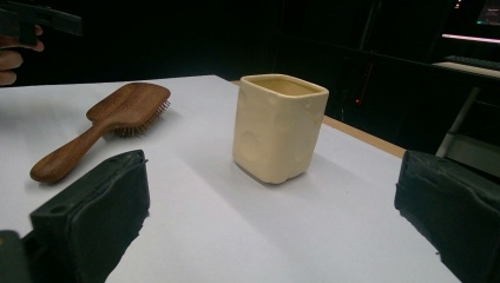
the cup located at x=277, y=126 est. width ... 9.9 centimetres
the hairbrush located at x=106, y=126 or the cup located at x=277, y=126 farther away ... The hairbrush
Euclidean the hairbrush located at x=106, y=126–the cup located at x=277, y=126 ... 21.8 centimetres
